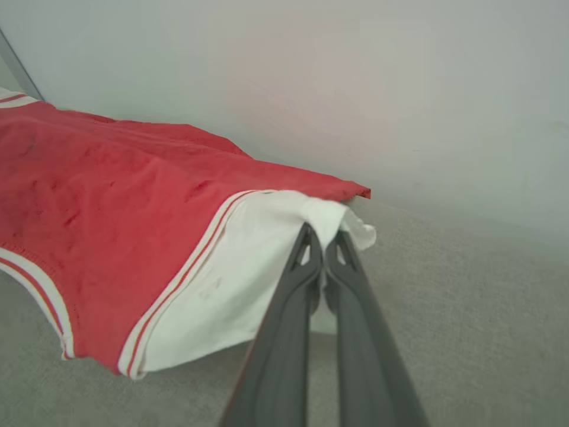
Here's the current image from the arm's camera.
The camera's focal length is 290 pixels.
Quick one: the thin dark strip at <5, 54> nearer the lens than the point at <35, 351>?

No.

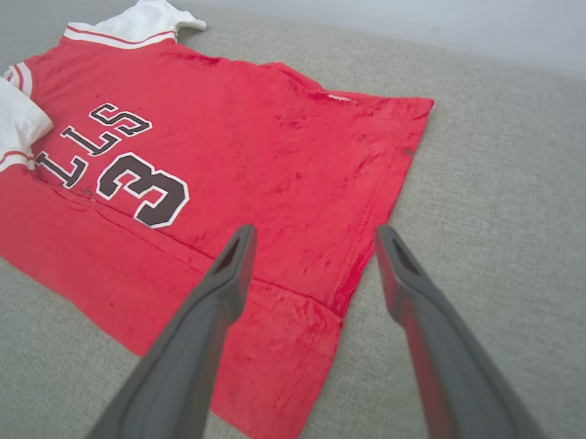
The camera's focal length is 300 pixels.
Quick one: the point at <35, 117> nearer the lens than the garment at <264, 158>?

No.

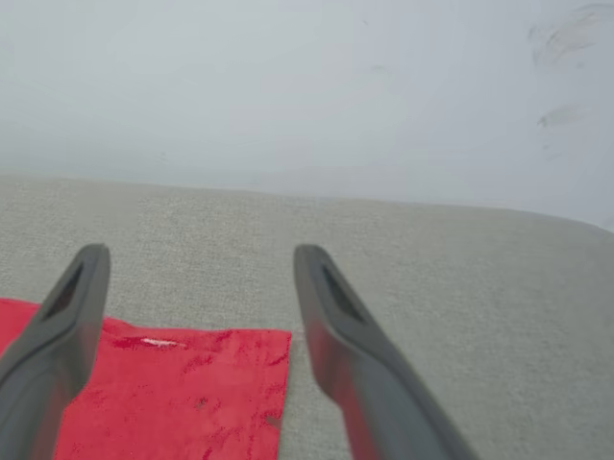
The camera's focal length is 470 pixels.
Quick one: the point at <332, 350> nearer the lens than the hem at <200, 427>?

Yes.

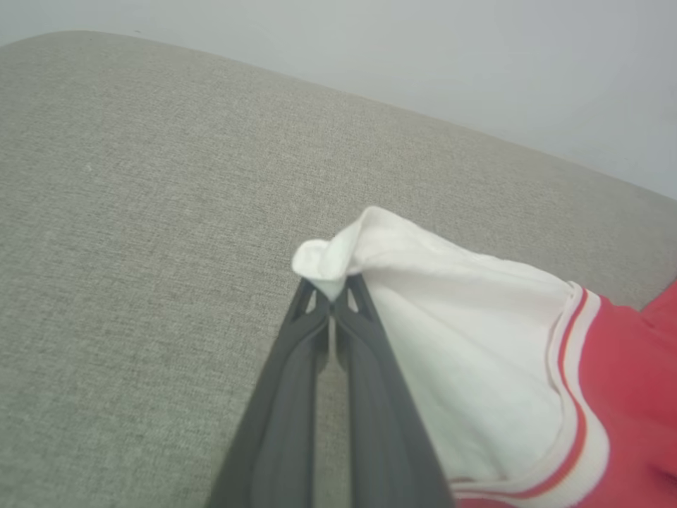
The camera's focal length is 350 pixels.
Quick one: the point at <245, 301> nearer the lens than the pale wall at <529, 70>?

Yes.

